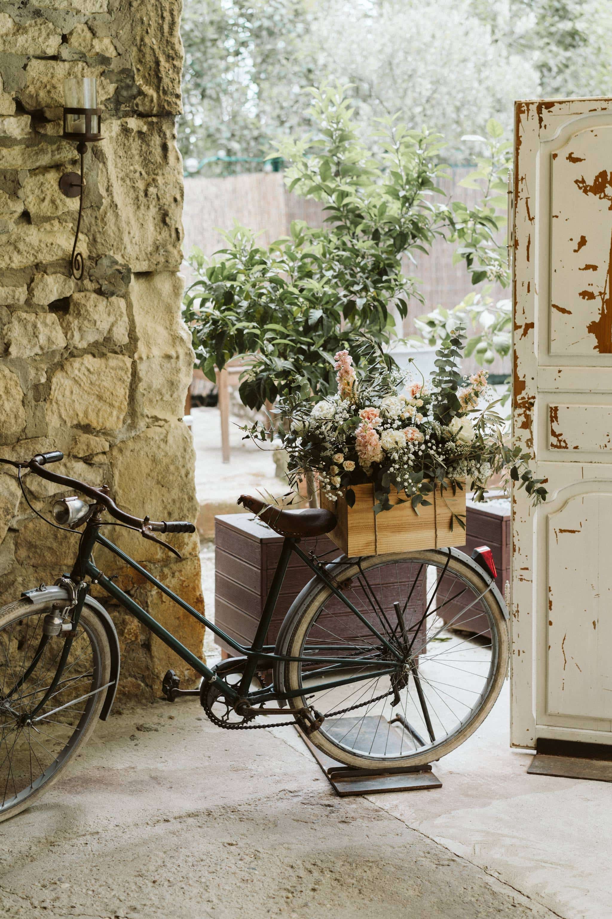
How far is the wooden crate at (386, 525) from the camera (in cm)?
237.1
